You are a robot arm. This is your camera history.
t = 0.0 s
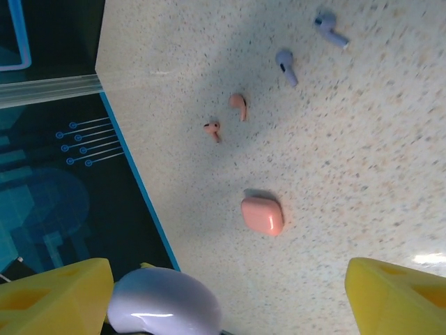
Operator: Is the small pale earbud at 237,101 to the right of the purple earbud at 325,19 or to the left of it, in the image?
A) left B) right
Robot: A
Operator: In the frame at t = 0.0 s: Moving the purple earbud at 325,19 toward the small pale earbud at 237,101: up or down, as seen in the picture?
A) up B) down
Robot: B
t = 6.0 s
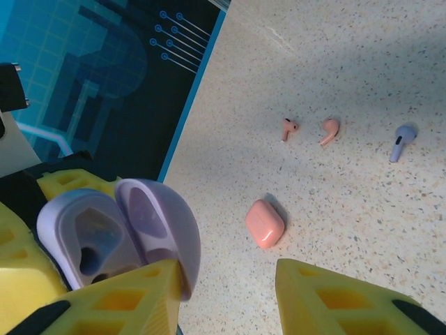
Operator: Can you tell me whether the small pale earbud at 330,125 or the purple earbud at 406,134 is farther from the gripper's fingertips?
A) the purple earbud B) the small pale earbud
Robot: B
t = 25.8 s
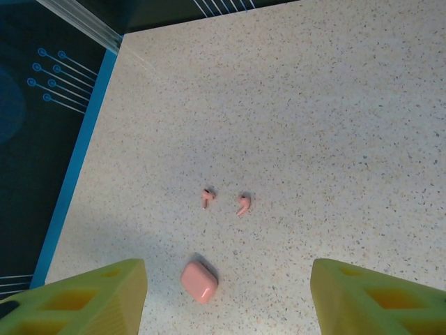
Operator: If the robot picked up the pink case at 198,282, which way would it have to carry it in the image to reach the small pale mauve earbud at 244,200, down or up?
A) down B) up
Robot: B
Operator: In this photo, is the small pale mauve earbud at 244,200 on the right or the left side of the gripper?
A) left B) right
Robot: B
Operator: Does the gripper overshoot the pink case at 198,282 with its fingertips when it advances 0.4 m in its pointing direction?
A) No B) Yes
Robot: B
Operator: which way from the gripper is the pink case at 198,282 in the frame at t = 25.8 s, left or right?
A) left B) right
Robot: A
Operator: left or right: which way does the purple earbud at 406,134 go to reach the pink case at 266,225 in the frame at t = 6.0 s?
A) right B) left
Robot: B
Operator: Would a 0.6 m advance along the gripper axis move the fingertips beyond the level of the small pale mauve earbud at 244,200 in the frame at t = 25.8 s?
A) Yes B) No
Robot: A
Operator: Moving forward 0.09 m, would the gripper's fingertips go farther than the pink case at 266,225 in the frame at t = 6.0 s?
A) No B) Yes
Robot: A
